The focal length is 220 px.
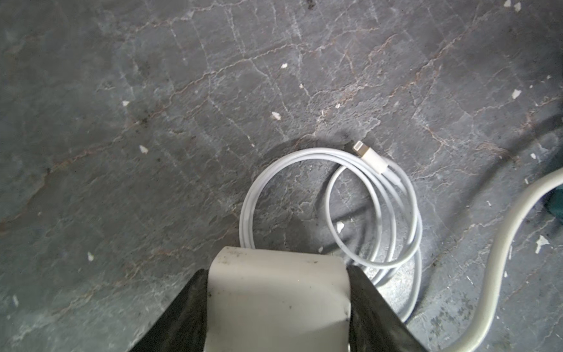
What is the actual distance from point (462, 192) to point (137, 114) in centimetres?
19.2

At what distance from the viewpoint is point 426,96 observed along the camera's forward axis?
128 mm

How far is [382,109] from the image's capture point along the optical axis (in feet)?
0.412

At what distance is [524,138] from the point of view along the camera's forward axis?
137mm

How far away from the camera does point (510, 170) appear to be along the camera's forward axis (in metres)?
0.138

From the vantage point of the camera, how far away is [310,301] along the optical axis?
3.32 inches

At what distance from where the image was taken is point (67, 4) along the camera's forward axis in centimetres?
10.4

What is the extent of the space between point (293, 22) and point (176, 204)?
0.374 feet

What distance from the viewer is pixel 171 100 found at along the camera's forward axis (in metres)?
0.112

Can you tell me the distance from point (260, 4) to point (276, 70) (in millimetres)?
36

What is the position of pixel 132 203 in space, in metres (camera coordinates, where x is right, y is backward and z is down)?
(-0.078, -0.114, 0.013)

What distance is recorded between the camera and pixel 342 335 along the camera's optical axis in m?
0.083

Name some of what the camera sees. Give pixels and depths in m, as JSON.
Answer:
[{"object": "white charger block", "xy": [278, 311], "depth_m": 0.086}]

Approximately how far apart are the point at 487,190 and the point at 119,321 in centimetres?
22.2

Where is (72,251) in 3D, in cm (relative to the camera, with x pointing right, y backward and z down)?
(-10.7, -11.2, 3.6)

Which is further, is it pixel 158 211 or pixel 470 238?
pixel 470 238
